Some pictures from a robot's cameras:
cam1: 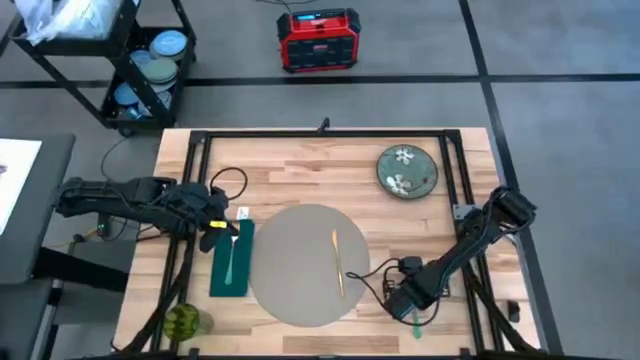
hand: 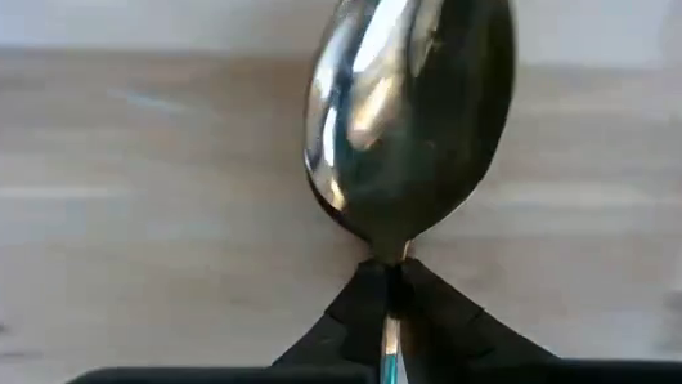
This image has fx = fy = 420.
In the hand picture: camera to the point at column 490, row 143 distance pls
3.6 inches.

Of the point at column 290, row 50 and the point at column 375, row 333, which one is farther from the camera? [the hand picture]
Probably the point at column 290, row 50.

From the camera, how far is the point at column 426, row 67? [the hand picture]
That's 3.4 inches.

